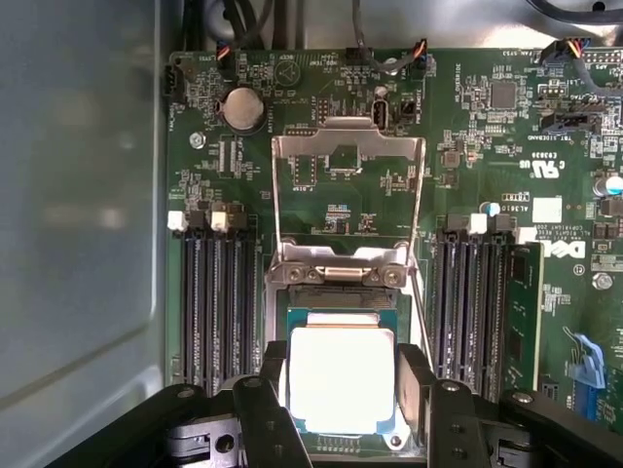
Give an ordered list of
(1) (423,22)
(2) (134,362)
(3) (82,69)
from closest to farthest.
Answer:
(3) (82,69), (2) (134,362), (1) (423,22)

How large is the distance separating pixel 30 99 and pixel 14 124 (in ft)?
0.033

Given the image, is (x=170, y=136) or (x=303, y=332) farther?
(x=170, y=136)

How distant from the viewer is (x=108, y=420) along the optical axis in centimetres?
15.7

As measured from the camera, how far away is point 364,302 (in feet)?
0.537

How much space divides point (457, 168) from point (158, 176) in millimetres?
143

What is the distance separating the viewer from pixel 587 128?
174mm

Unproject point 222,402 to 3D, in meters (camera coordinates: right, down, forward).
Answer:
(-0.025, 0.046, 0.108)

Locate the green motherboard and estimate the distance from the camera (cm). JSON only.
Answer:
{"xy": [487, 146], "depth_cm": 17.9}

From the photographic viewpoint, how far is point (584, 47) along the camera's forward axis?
0.517 feet

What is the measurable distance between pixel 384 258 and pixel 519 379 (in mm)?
77

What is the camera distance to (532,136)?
0.177 m

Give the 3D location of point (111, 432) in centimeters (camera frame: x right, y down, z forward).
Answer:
(-4.5, 4.3, 8.5)

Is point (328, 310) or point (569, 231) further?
point (569, 231)

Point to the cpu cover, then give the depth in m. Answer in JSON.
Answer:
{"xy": [321, 145], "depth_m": 0.156}

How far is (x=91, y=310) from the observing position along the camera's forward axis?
5.57 inches

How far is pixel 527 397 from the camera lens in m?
0.104

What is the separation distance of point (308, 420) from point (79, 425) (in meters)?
0.084

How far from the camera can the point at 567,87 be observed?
0.573ft
